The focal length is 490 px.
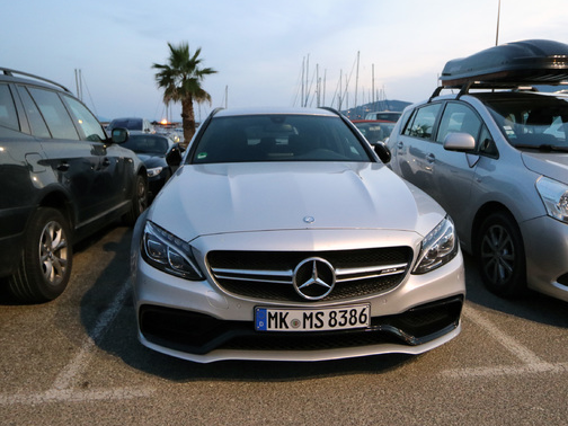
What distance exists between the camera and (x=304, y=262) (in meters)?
2.27

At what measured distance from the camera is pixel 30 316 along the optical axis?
3356 millimetres

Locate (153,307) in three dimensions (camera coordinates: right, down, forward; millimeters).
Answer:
(-631, 457, 2389)

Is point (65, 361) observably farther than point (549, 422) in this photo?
Yes

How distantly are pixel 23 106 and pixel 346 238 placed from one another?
281cm

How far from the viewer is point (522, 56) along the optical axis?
14.5 ft

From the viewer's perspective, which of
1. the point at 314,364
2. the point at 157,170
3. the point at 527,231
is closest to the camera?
the point at 314,364

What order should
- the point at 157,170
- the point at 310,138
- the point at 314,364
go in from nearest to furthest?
the point at 314,364
the point at 310,138
the point at 157,170

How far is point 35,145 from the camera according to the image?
3.53 metres

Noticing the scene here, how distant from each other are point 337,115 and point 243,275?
256 cm

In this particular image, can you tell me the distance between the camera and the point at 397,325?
2404 mm

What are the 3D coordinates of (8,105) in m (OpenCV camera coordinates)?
(-1.95, -0.76, 3.51)

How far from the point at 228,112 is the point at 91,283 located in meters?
1.88

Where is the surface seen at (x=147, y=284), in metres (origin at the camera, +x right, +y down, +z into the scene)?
(-0.67, 0.35, 2.41)

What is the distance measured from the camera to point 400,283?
238cm

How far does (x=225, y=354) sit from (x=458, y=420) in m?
1.09

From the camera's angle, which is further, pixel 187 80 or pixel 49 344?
pixel 187 80

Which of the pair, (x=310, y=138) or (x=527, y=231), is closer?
(x=527, y=231)

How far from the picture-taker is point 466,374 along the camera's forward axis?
2.60 metres

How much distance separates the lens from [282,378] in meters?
2.54

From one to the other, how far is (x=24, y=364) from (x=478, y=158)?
363 cm

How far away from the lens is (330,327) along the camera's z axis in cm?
227

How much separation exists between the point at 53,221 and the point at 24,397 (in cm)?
156
